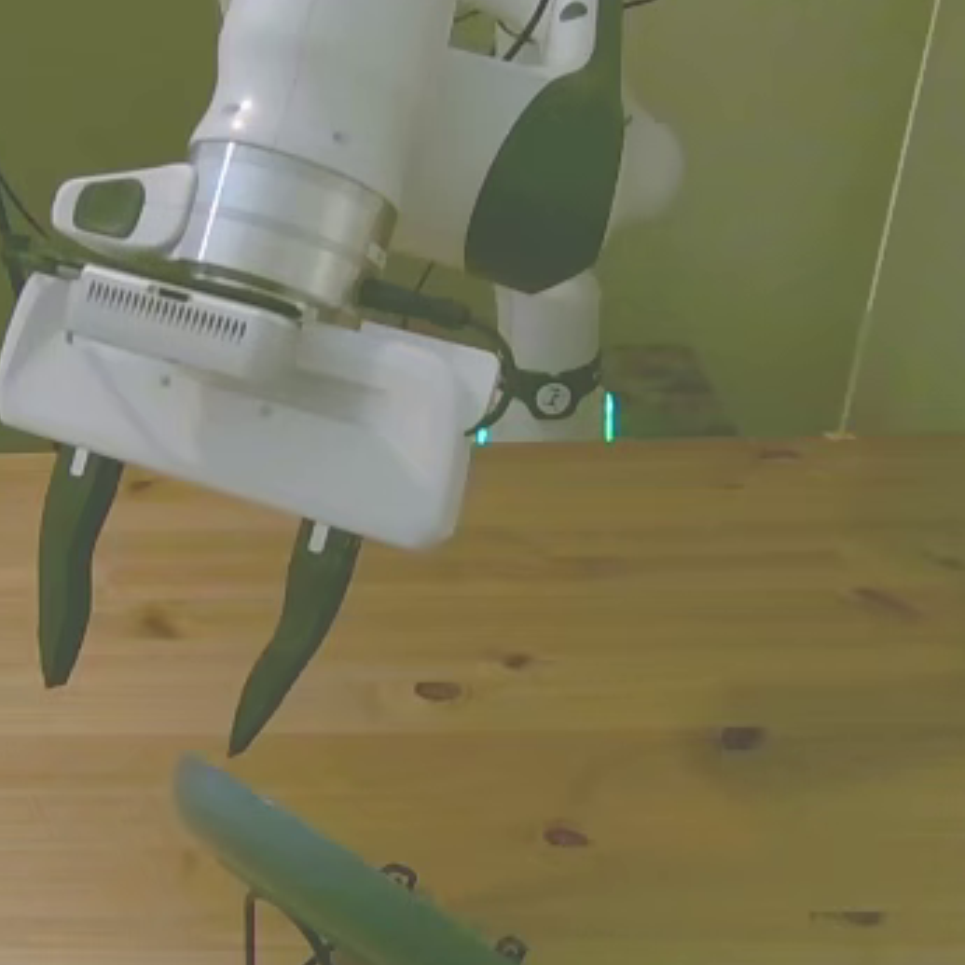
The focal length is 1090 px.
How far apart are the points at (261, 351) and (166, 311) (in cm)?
4.3
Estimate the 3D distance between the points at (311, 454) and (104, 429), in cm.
8.8
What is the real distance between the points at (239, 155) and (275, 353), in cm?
7.3
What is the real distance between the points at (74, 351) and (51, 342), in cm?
1.1
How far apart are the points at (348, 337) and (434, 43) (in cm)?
11.6
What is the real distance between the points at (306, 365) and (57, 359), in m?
0.11
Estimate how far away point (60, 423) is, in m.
0.44
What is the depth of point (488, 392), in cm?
40.7
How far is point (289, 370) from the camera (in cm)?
41.6
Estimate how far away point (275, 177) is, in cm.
39.0
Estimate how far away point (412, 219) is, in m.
0.49
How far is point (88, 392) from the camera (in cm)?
43.6
